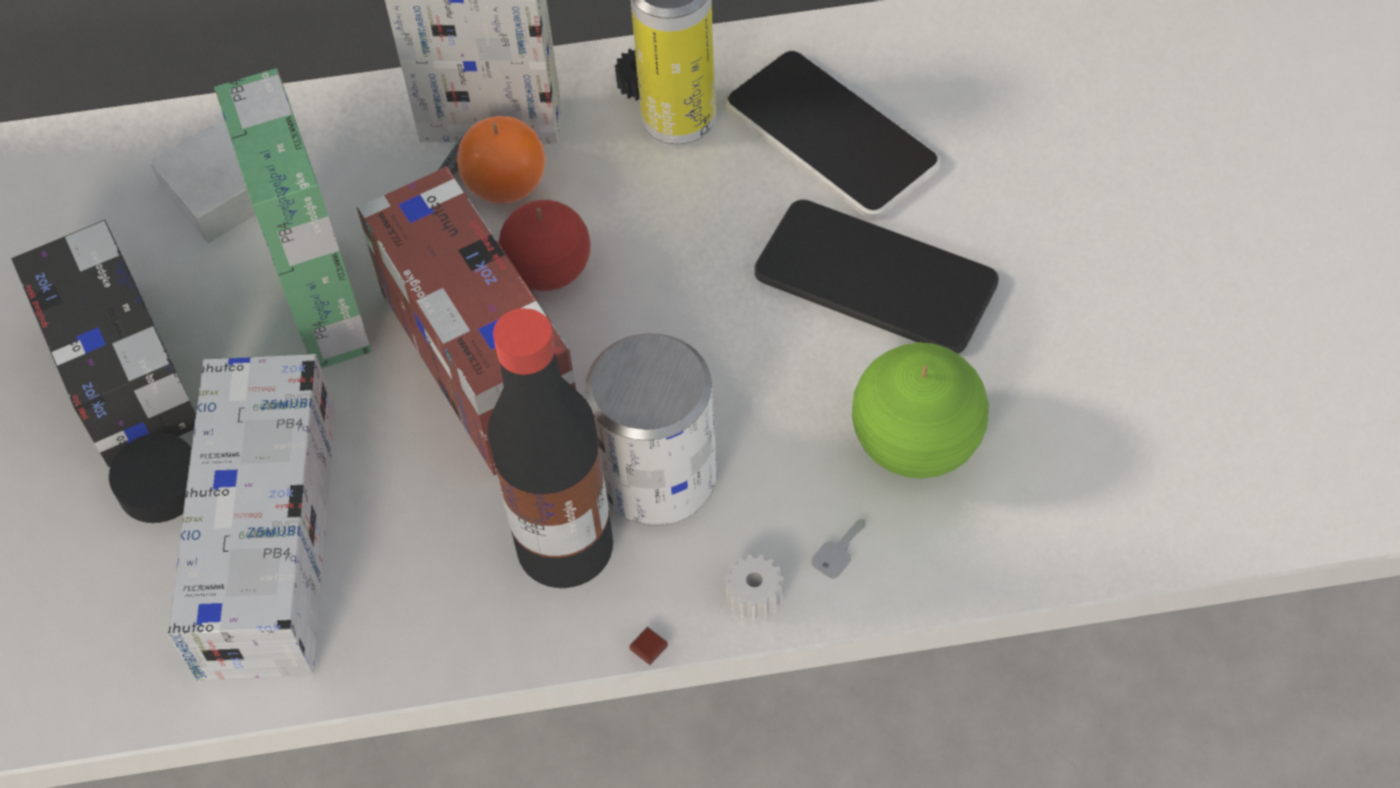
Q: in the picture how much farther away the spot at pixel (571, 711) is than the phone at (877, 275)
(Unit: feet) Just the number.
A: 1.9
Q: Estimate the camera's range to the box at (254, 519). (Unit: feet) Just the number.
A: 3.7
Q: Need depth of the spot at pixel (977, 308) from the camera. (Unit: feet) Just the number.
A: 4.1
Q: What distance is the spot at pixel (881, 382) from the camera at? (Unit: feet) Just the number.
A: 3.8
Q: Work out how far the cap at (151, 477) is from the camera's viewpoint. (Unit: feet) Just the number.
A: 3.9
